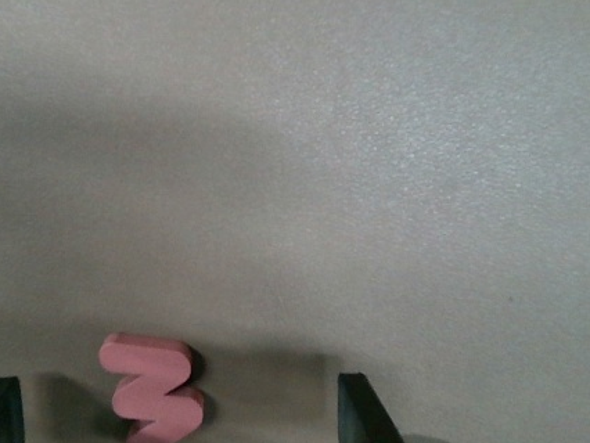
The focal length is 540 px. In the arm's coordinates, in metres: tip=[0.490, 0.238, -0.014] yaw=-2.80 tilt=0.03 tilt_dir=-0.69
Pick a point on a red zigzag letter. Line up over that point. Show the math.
Red zigzag letter: pixel (154, 392)
Spot straight below the gripper: (180, 382)
Offset right in the picture ~ -0.006 m
Offset up in the picture ~ 0.004 m
Picture right, in the arm's axes = (cos(yaw), sin(yaw)) = (cos(-2.80), sin(-2.80)) = (-0.942, -0.335)
Picture up, in the arm's axes = (-sin(yaw), cos(yaw)) = (0.335, -0.942)
Move = offset right * picture right + offset up * picture up = -0.006 * (-0.942, -0.335) + 0.004 * (0.335, -0.942) = (0.007, -0.002) m
Target = tip + move = (0.490, 0.238) + (0.007, -0.002) = (0.497, 0.236) m
Distance to move = sqrt(0.007**2 + (-0.002)**2) = 0.007 m
Lined up before moving (within 0.02 m)? 0.007 < 0.02, so yes
